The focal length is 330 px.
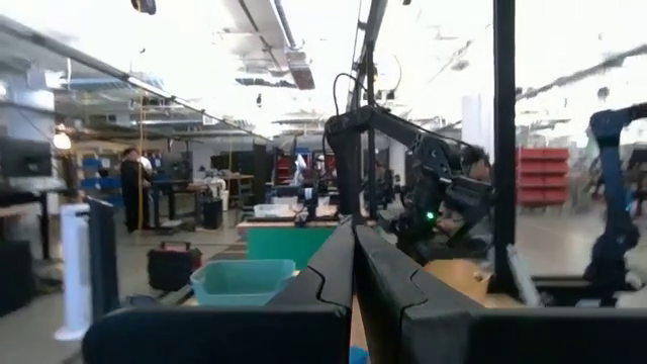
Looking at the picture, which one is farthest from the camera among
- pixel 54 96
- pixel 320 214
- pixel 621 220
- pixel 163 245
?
pixel 54 96

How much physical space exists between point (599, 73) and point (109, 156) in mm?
6601

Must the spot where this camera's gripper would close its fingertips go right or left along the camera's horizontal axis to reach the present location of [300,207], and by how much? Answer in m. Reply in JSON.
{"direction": "left", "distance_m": 0.167}

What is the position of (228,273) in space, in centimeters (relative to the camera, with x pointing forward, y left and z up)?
(75.8, 22.4, -20.5)

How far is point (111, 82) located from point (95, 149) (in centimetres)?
98.2

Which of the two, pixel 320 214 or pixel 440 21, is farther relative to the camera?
pixel 440 21

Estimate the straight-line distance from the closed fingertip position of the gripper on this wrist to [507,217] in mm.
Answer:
759

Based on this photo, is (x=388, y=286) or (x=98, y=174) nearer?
(x=388, y=286)

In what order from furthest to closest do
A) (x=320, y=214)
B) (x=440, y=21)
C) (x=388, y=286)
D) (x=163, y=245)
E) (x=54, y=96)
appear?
(x=54, y=96), (x=440, y=21), (x=163, y=245), (x=320, y=214), (x=388, y=286)

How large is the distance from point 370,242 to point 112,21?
4600mm

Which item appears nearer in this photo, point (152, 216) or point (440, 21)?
point (440, 21)

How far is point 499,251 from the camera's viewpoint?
0.751m

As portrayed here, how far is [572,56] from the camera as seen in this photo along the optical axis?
3911 millimetres

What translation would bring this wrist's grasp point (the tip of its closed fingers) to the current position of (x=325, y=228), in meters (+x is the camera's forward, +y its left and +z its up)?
(1.484, 0.012, -0.189)

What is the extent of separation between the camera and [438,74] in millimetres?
4407

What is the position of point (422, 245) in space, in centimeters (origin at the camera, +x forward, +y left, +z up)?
(60.9, -18.0, -11.2)

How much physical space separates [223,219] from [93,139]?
7.186ft

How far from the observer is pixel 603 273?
71.8cm

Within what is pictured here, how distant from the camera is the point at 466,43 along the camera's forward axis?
160.43 inches

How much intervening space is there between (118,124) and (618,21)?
6380 mm

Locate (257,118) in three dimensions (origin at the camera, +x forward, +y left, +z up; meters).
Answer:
(4.924, 1.024, 0.994)

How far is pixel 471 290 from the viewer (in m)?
0.701

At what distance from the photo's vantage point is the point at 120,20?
3.584m

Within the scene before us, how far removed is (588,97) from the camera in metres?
4.009

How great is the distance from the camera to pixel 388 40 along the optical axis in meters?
3.962

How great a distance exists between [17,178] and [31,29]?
5.277 feet

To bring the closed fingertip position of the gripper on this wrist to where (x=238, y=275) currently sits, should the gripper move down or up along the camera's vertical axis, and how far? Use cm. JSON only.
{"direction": "down", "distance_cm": 19.1}
